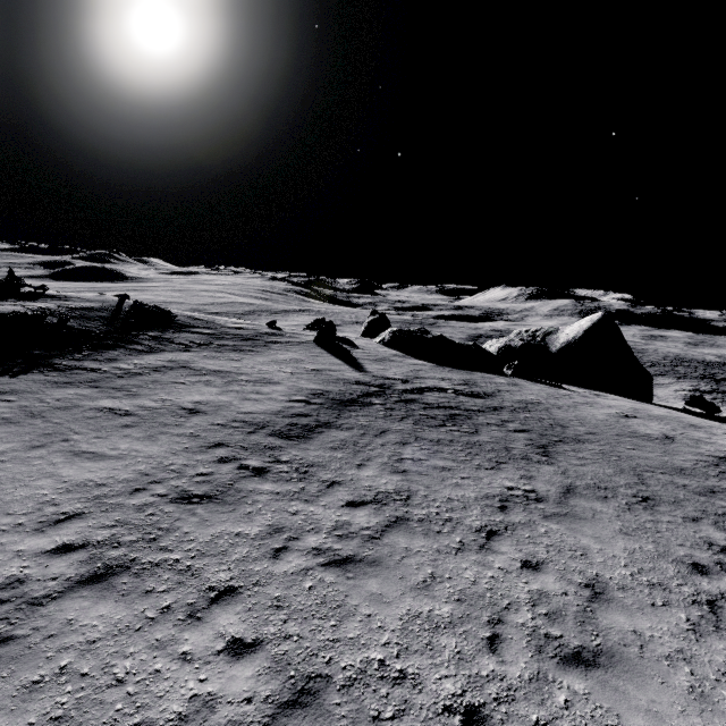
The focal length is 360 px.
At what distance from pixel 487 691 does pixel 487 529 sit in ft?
12.6

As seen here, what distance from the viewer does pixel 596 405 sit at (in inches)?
795

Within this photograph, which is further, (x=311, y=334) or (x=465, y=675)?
(x=311, y=334)

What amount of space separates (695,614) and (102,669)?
995 cm

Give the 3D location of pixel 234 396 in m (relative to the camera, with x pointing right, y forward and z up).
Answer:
(-5.55, 15.65, -1.44)

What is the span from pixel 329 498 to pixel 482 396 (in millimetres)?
12369

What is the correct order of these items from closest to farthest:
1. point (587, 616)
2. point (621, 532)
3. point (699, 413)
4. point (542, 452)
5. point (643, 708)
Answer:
point (643, 708) → point (587, 616) → point (621, 532) → point (542, 452) → point (699, 413)

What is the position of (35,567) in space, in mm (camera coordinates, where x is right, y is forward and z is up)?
(-5747, 6375, -3596)

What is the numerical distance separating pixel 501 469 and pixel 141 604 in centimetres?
999

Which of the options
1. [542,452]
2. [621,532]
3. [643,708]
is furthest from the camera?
[542,452]

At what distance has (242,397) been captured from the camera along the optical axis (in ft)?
51.2

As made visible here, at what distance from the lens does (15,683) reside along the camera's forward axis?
464cm

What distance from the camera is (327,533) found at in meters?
7.97

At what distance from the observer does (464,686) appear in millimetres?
5141

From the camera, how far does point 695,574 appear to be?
7.86 m

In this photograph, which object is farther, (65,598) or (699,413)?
(699,413)

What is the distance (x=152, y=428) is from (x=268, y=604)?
27.2 feet

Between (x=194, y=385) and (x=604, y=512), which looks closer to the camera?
(x=604, y=512)

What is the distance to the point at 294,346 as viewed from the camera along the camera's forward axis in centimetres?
2539

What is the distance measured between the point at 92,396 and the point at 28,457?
193 inches

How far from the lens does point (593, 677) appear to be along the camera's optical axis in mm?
5445

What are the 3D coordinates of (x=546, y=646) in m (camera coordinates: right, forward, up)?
(2.96, 5.87, -4.58)

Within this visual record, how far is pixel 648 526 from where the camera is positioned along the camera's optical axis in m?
9.43
